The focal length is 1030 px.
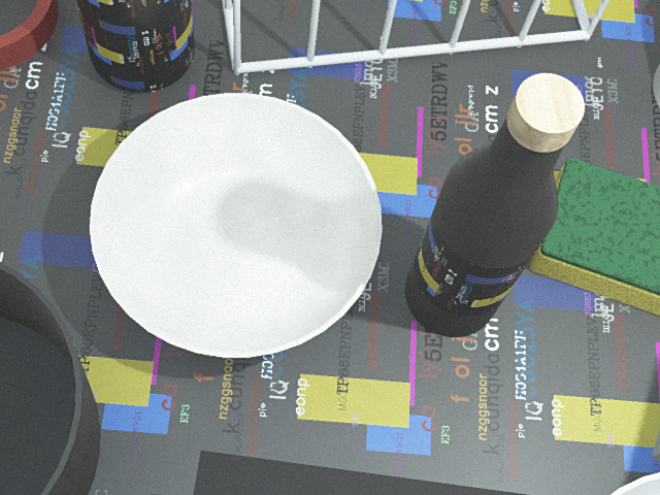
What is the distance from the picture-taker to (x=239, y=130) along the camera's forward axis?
664 millimetres

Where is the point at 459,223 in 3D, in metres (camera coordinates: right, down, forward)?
(0.065, -0.012, 0.519)

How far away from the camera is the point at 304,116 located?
0.650 metres

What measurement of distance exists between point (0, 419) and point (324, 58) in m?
0.317

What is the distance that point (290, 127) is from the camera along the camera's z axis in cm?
65.9

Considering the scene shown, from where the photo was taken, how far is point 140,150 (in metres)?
0.641

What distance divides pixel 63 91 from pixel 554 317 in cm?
35.7

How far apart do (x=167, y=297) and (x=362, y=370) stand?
127 mm

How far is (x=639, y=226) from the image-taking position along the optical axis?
2.129ft

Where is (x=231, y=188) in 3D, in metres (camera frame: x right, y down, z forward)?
(-0.064, -0.038, 0.670)

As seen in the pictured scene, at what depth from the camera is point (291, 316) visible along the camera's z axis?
62.8 centimetres

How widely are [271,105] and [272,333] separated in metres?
0.146

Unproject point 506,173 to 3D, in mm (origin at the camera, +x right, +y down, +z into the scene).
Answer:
(82, -34, 480)

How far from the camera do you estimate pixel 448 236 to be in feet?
1.763

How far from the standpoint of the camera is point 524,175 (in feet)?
1.562

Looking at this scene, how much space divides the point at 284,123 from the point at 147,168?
0.298ft

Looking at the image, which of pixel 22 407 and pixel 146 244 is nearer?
pixel 22 407

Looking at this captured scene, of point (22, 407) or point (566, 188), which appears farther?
point (566, 188)

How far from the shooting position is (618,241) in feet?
2.111

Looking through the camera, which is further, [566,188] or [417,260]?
[566,188]

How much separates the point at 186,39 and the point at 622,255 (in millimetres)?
310
